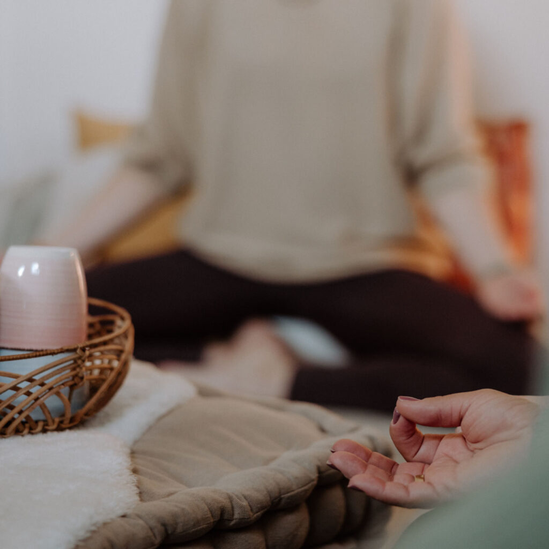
Say the depth of the dark brown leggings at x=350, y=310. (Unit: m)
Depth: 1.67 metres.

camera to point x=376, y=60 distance pls
(Unit: m)
Roughly 1.83 metres from the viewpoint.

Let me know the depth of point x=472, y=229. (Unit: m)
The depth is 1.75 metres.

